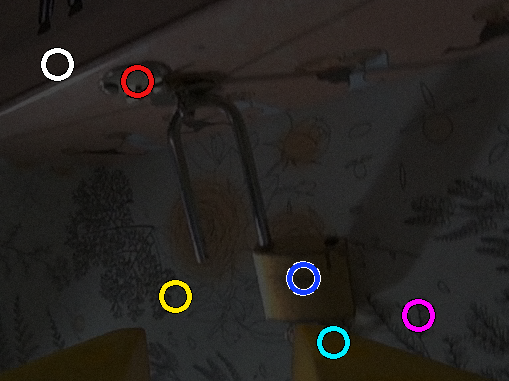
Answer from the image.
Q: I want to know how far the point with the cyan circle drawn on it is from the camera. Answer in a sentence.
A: The image puts the point with the cyan circle drawn on it at a depth of 8.4 centimetres.
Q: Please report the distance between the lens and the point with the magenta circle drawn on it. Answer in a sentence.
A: The estimated depth of the point with the magenta circle drawn on it from the camera is 16.7 centimetres.
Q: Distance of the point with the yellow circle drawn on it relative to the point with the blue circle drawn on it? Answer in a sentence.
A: The point with the yellow circle drawn on it lies at a distance from the point with the blue circle drawn on it of about 7.5 centimetres.
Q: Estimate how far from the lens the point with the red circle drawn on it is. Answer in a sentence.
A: The point with the red circle drawn on it lies at roughly 13.8 centimetres from the camera.
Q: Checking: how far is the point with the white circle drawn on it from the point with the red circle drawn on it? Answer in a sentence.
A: A straight line from the point with the white circle drawn on it to the point with the red circle drawn on it would be 2.4 centimetres long.
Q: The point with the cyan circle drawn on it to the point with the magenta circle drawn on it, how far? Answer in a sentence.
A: The vector from the point with the cyan circle drawn on it to the point with the magenta circle drawn on it has a length of 9.3 centimetres.
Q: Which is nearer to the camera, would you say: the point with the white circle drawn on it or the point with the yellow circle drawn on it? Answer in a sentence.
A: Of the point with the white circle drawn on it and the point with the yellow circle drawn on it, nearest the camera position is the point with the white circle drawn on it.
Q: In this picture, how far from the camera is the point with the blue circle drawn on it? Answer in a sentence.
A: The distance between the camera and the point with the blue circle drawn on it comes out to 16.7 centimetres.
